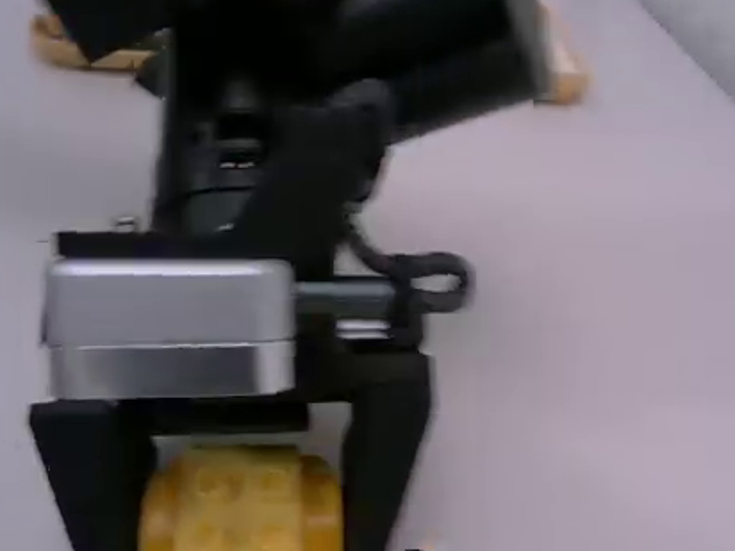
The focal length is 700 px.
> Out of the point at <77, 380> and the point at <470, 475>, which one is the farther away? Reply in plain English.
In terms of distance to the camera, between the point at <77, 380> and the point at <470, 475> the larger belongs to the point at <470, 475>.
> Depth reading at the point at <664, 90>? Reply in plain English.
From the lens, the point at <664, 90> is about 21.4 inches away.
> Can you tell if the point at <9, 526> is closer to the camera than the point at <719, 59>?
yes
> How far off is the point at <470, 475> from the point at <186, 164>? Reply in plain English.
Measured point to point, the point at <186, 164> and the point at <470, 475> are 5.6 inches apart.
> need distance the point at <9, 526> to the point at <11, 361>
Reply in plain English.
The segment joining the point at <9, 526> and the point at <11, 361> has a length of 2.9 inches.
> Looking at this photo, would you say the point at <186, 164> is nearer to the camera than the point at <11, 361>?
yes
